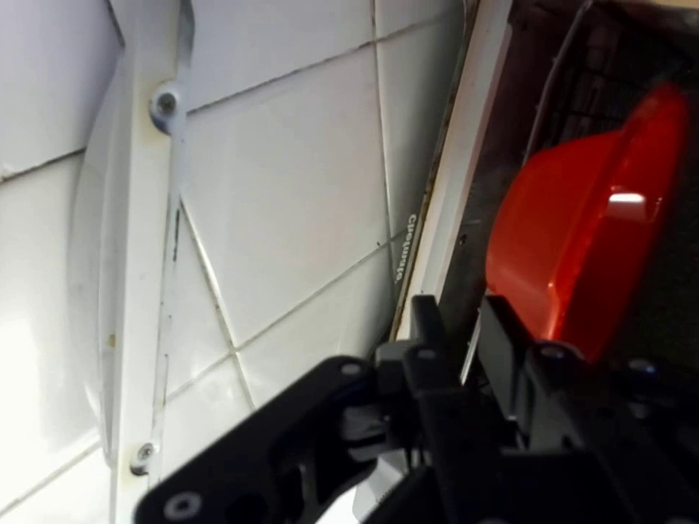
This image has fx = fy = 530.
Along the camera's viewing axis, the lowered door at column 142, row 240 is 0.155 meters out.
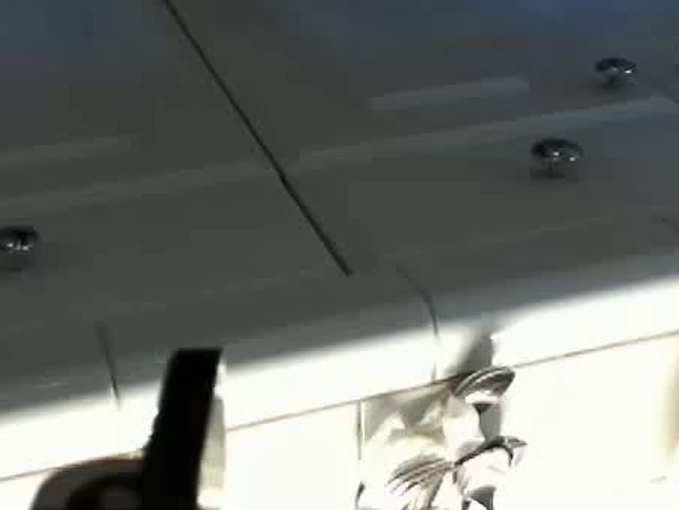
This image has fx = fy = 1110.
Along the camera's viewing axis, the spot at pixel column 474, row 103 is 0.805 meters out.
